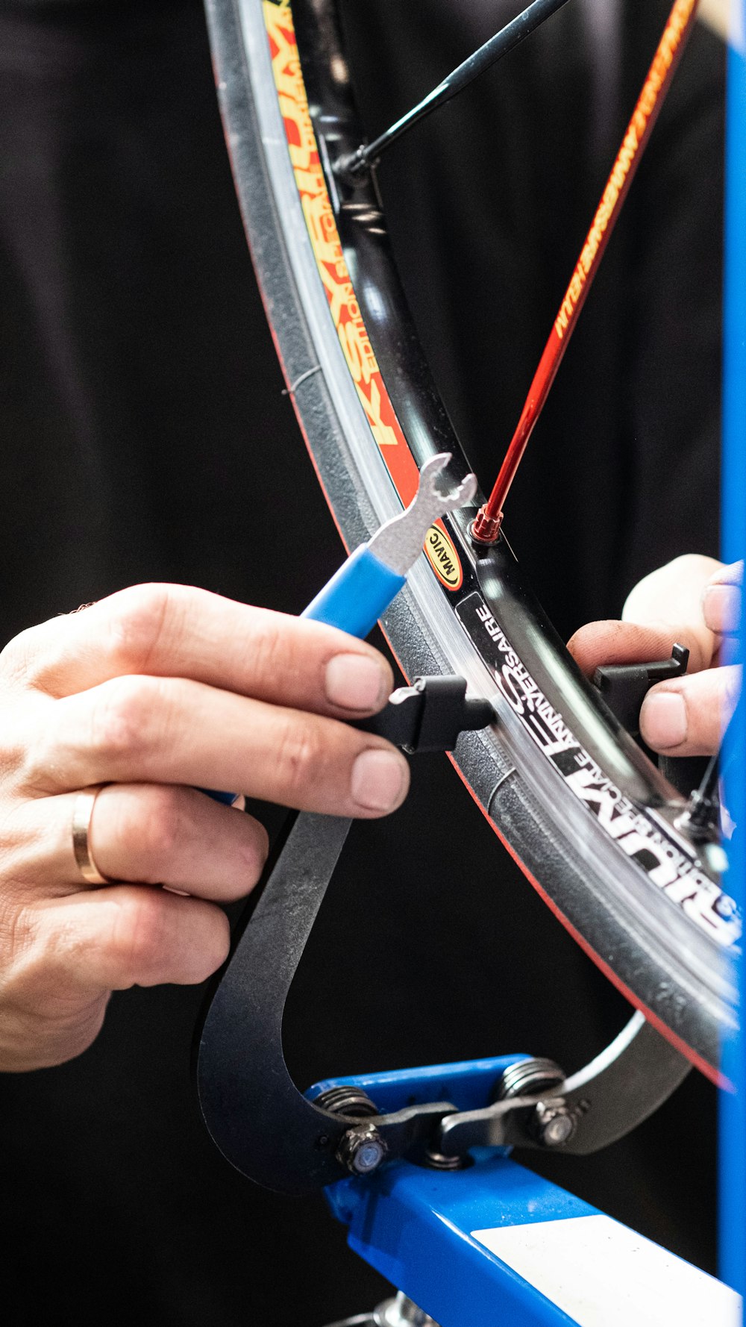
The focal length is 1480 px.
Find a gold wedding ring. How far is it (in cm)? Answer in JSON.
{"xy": [83, 835], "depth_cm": 30.9}
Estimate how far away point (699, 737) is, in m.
0.34
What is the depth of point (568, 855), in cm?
30.2
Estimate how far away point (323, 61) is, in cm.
40.6
